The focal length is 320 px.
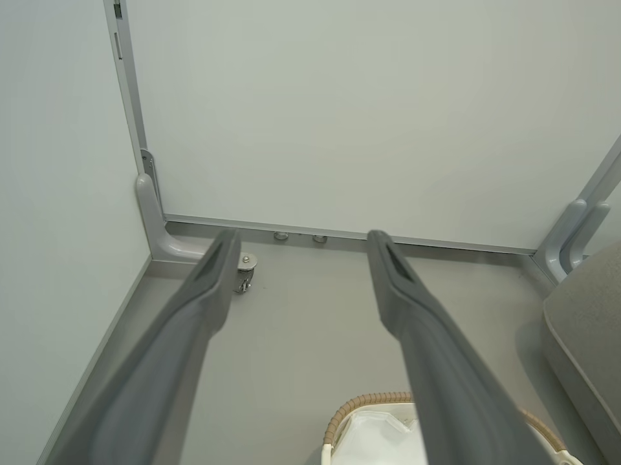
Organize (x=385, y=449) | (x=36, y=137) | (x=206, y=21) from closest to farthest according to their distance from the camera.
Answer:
(x=36, y=137)
(x=385, y=449)
(x=206, y=21)

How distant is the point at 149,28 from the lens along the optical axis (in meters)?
0.479

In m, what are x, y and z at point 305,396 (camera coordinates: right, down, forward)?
(-0.008, 0.275, 0.529)

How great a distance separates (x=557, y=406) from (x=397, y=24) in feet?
2.384

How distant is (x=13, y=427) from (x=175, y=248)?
14.09 inches

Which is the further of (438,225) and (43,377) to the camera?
(438,225)

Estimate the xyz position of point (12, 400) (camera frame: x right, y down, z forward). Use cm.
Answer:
(-29.7, 16.9, 28.8)

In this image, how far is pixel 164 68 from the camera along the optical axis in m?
0.519

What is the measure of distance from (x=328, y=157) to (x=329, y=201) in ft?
0.356

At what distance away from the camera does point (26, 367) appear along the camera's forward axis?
0.305 meters

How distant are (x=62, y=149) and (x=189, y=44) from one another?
0.292 metres

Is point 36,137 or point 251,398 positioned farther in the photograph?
point 251,398

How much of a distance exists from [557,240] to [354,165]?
0.551 m

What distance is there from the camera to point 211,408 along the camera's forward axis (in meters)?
0.491

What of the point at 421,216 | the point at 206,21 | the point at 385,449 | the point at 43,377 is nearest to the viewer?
the point at 43,377

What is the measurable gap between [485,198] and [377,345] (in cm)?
40.8

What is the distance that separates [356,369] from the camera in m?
0.581

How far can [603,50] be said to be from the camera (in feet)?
1.756

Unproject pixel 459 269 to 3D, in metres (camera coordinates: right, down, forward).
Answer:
(0.388, 0.096, 0.839)

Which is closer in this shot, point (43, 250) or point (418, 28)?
point (43, 250)

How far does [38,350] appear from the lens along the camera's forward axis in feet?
1.056

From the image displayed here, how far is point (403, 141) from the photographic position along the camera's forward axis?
2.055ft

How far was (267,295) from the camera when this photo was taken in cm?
68.1
